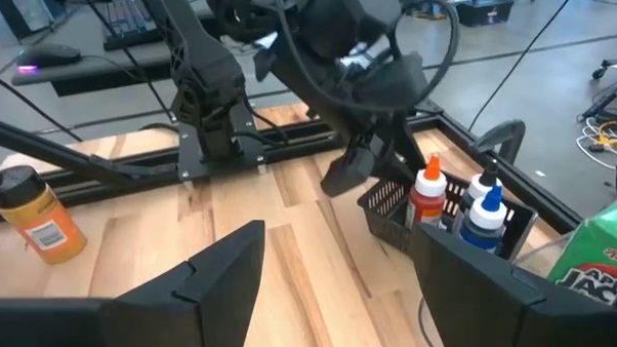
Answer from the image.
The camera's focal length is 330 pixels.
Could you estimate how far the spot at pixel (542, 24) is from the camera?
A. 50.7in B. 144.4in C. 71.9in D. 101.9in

B

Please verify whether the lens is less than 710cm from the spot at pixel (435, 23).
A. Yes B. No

A

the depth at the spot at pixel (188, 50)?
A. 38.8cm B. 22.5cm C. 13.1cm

A

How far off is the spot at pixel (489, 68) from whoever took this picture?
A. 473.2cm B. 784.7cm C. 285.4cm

C

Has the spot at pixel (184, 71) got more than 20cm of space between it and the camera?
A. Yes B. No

A

